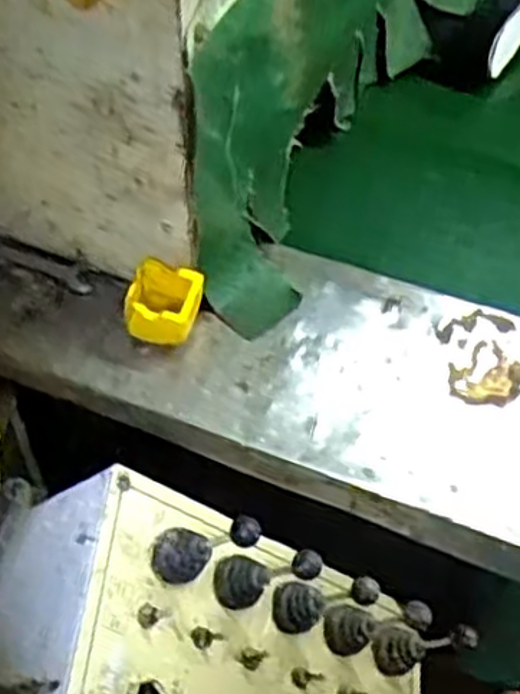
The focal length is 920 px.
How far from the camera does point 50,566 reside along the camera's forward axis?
2.165ft

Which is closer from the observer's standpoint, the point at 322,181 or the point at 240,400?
the point at 240,400

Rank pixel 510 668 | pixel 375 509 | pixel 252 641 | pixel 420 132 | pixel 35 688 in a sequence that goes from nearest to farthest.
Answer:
1. pixel 35 688
2. pixel 252 641
3. pixel 375 509
4. pixel 510 668
5. pixel 420 132

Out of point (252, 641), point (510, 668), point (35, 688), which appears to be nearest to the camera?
point (35, 688)

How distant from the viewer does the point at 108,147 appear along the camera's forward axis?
76.6 centimetres

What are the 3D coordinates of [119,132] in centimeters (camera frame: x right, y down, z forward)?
(-11.4, -17.4, 74.9)

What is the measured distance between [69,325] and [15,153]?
0.166 meters

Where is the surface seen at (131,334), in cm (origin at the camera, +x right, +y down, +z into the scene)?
(-11.9, -1.2, 84.2)

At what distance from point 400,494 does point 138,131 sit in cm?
37.1

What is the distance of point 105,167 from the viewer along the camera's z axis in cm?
78.6

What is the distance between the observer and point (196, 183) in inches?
31.27

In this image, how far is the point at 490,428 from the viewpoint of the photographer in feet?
2.740

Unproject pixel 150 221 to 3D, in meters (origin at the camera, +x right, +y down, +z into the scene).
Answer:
(-0.099, -0.112, 0.825)

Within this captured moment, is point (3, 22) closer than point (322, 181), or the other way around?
point (3, 22)

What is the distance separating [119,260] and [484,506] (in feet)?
1.319

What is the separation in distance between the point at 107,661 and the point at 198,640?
0.083 m

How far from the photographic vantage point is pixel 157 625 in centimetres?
63.3

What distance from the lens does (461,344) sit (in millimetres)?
874

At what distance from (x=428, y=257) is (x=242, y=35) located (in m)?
0.370

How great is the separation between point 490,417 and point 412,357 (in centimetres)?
8.8

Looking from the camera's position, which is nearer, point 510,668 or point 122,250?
point 122,250

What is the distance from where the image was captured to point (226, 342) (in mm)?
874

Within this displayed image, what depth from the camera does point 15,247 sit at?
928mm
